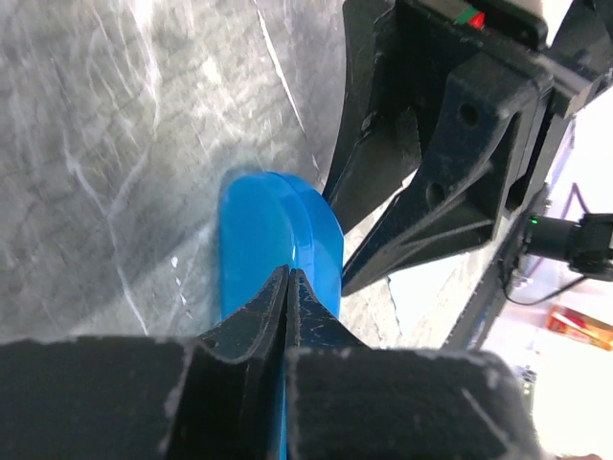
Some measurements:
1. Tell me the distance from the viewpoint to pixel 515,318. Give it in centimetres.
about 68.9 centimetres
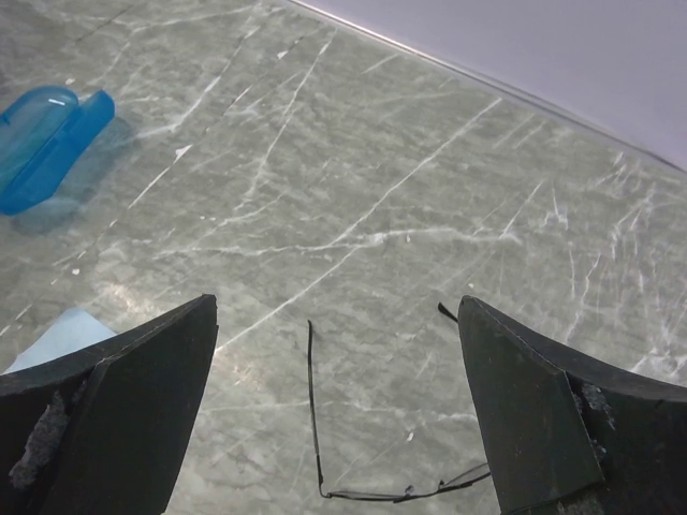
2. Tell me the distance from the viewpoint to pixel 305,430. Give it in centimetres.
about 33.6 centimetres
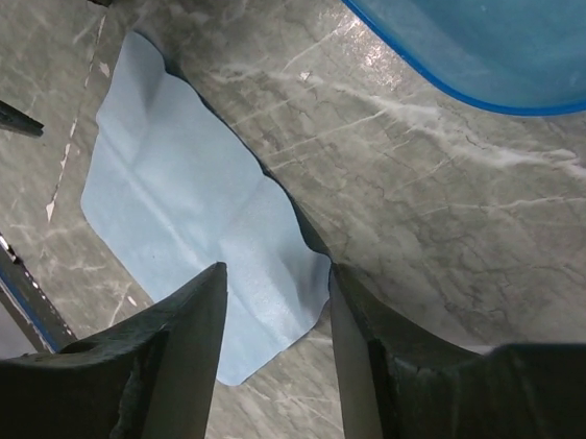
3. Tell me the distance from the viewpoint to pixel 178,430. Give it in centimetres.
about 9.0 centimetres
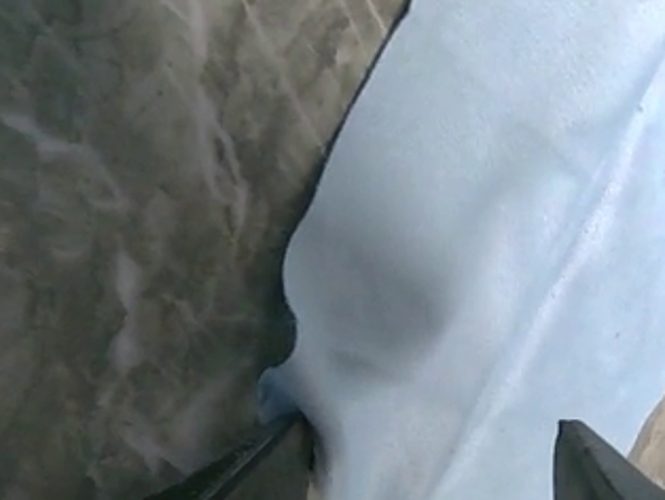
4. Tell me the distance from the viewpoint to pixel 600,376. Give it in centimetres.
about 20.2 centimetres
